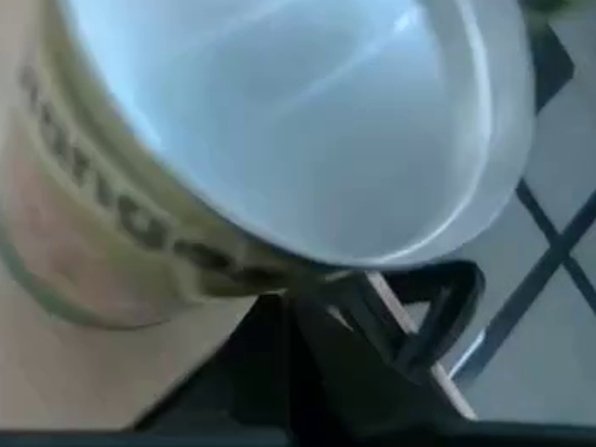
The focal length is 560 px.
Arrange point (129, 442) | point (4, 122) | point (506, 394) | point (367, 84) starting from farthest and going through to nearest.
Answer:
point (506, 394), point (4, 122), point (367, 84), point (129, 442)

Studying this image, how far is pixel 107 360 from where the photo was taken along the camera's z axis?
0.280m

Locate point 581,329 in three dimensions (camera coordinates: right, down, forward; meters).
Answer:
(0.922, 0.350, 1.966)

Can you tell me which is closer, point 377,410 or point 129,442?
point 129,442

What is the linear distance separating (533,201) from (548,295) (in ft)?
1.057

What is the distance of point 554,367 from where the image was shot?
1.847 meters

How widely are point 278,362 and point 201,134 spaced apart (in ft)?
0.163

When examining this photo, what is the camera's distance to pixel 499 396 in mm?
1697

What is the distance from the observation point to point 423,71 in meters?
0.139

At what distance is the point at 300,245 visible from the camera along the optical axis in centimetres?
11.2

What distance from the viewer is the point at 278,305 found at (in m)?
0.098

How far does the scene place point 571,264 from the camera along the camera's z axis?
79.34 inches

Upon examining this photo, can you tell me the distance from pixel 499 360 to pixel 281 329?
1.789 meters

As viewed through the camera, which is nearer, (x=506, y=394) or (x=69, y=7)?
(x=69, y=7)

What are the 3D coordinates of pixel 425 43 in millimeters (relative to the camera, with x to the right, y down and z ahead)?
(30, -44, 140)

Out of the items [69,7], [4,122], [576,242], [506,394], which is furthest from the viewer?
[576,242]

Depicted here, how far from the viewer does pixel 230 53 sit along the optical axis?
114mm

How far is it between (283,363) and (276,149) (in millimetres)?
50

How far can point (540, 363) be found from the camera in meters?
1.820

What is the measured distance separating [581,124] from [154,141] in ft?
8.113

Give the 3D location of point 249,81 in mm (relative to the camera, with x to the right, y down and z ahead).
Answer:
(-10, -29, 115)

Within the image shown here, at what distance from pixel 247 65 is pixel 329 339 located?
61 millimetres

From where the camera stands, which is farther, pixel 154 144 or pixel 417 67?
pixel 417 67
